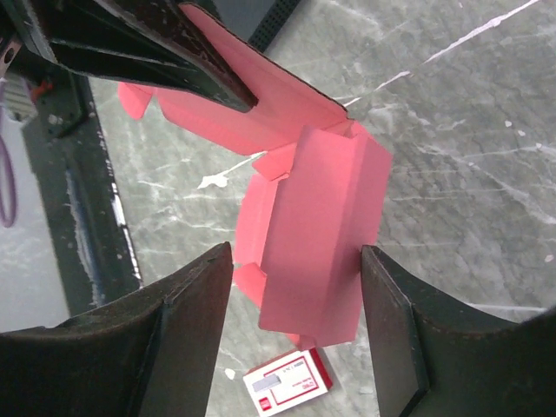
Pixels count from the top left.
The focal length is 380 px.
<question>hey which is further back, pixel (358, 144) or pixel (341, 367)</question>
<answer>Pixel (341, 367) sits farther back.</answer>
<question>Quick one: pixel (93, 82) nearer the lens than pixel (216, 173)?</question>
<answer>no</answer>
<question>Checking: how far is pixel (260, 370) from my camera right now? A rough figure will do.</question>
<answer>314 mm from the camera.</answer>
